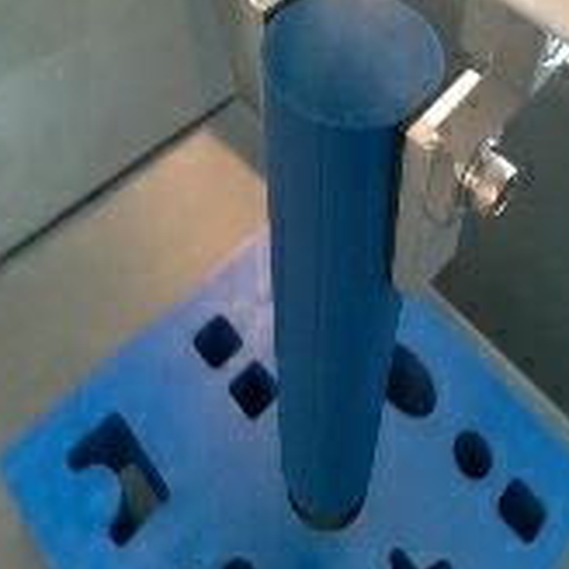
Prompt: Measure the straight-line distance from pixel <241, 331> to pixel <57, 372>. (in centimetres) Digits only.
Response: 13

Prompt: Measure the straight-line distance from pixel <459, 29> to pixel <300, 258>. (in centimetres) Digits only.
Response: 26

Prompt: Measure the straight-line distance from pixel <449, 29> to pixel <320, 470>. (in centimetres) Digits only.
Response: 25

Prompt: I'd like the distance from the camera to pixel <241, 331>. (in centimetres) Digits only.
Response: 32

Prompt: Which sits further from the lens, pixel <459, 29> or pixel <150, 85>?
Response: pixel <150, 85>

Prompt: Is the camera closer to pixel <57, 372> than to pixel <300, 258>?
Response: No.

Prompt: Depth estimate for pixel <320, 470>, please. (in centimetres) Digits only.
Response: 20

